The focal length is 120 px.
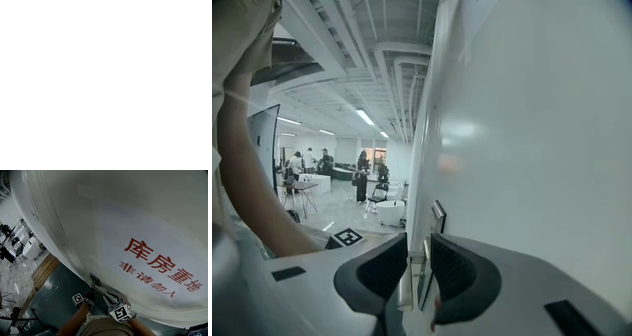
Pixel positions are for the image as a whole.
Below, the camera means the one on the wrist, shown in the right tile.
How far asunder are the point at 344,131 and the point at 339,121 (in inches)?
21.23

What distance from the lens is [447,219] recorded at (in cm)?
18.5

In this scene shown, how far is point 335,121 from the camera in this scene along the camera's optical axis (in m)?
3.095

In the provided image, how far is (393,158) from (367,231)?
2.841 m

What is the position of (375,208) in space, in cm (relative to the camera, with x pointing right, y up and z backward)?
(-137.2, -120.2, -326.5)

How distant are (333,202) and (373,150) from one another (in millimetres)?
2258

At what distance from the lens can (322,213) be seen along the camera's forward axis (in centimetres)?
237.4

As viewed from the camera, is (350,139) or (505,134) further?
(350,139)

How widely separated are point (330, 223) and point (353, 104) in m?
2.822

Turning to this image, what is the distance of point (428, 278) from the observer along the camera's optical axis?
20.4 cm

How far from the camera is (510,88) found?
2.87 inches

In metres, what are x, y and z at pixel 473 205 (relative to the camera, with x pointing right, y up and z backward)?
(0.054, -0.038, -0.117)

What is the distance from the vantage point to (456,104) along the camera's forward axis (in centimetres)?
19.9

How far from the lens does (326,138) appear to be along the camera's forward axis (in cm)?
373.2

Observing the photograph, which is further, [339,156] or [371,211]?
[339,156]

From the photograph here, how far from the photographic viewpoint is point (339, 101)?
7.436 feet

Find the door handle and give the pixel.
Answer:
[404,283]

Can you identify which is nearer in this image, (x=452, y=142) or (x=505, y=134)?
(x=505, y=134)
